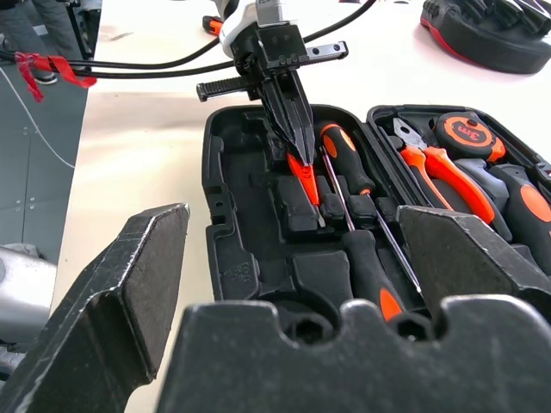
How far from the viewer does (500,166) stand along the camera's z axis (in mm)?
273

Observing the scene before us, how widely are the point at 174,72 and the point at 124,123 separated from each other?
0.081m

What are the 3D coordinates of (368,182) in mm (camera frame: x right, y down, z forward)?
(70, -16, 247)

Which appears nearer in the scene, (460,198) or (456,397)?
(456,397)

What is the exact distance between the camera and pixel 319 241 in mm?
225

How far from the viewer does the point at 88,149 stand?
283 mm

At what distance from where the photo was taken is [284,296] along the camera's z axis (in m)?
0.195

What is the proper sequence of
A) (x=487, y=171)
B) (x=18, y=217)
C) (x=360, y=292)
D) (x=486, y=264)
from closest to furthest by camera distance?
(x=486, y=264) → (x=360, y=292) → (x=487, y=171) → (x=18, y=217)

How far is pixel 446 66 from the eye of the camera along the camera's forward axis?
488 millimetres

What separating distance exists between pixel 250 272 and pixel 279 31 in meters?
0.168

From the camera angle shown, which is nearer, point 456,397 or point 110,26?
point 456,397

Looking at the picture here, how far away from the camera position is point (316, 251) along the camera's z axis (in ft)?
0.714

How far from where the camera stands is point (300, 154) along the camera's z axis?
250 mm

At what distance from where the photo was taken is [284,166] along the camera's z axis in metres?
0.266

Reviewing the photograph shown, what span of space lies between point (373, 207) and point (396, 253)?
0.118 ft

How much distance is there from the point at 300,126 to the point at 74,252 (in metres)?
0.176

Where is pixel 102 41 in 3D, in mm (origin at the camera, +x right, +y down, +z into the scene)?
(-205, -197, 407)

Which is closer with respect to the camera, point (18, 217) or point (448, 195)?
point (448, 195)

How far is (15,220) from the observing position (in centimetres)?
106.5

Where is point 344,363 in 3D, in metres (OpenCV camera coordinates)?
(0.009, 0.020, 0.043)

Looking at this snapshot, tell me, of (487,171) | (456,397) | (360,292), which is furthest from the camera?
(487,171)

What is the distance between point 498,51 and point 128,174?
0.494m

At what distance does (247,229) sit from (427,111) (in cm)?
21.3
